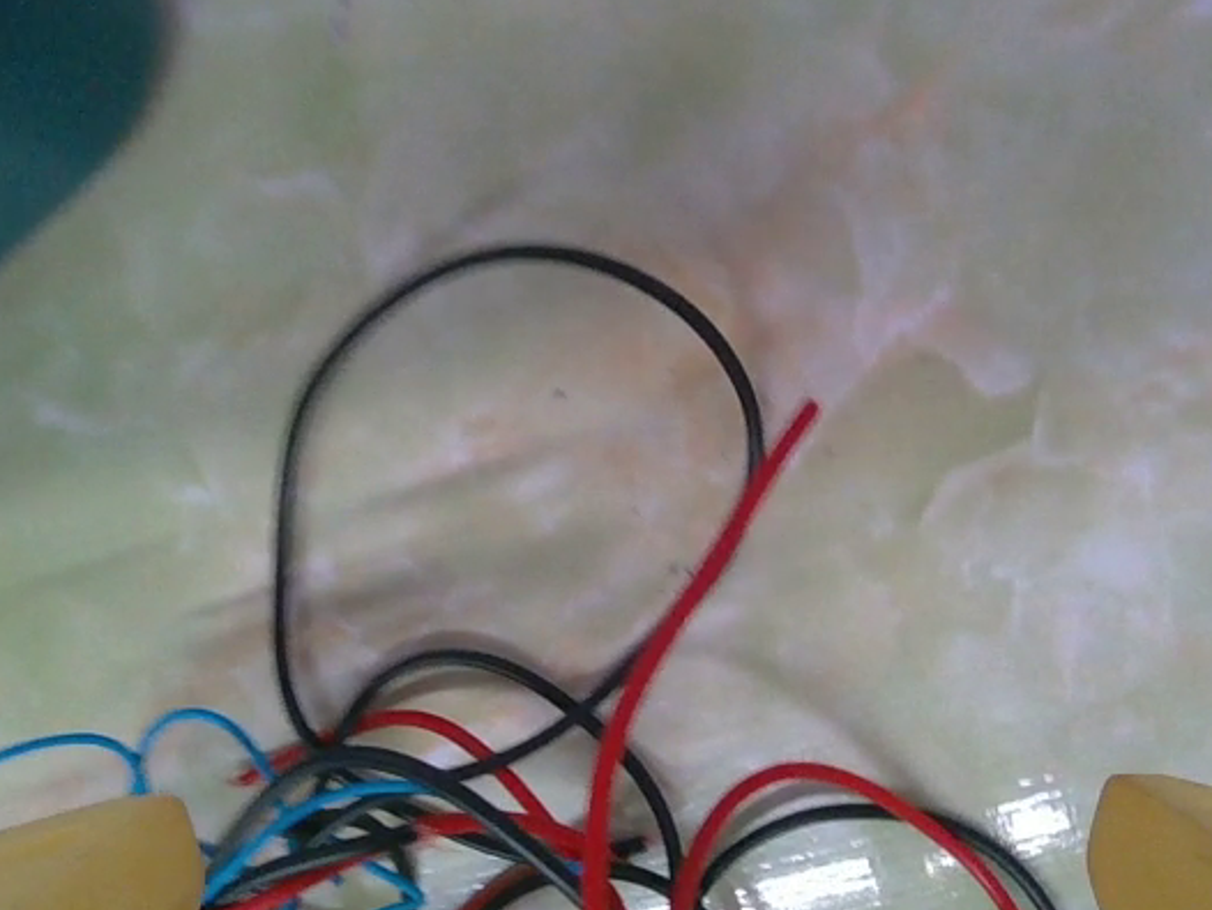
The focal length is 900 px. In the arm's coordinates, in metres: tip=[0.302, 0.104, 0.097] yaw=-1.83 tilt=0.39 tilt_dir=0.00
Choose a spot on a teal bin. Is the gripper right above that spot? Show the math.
Teal bin: pixel (24, 31)
Where the gripper would land: (687, 640)
Error right in the picture ≈ -0.126 m
Error up in the picture ≈ 0.124 m
Picture right, in the arm's axes = (cos(yaw), sin(yaw)) = (cos(-1.83), sin(-1.83)) = (-0.256, -0.967)
Picture up, in the arm's axes = (-sin(yaw), cos(yaw)) = (0.967, -0.256)
Move = error right × picture right + error up × picture up = -0.126 × (-0.256, -0.967) + 0.124 × (0.967, -0.256) = (0.152, 0.090) m
Goal = tip + move = (0.302, 0.104) + (0.152, 0.090) = (0.454, 0.194) m
Length of the move = √(0.152² + 0.090²) = 0.177 m
Lined up (within 0.02 m)? 0.177 ≥ 0.02, so no
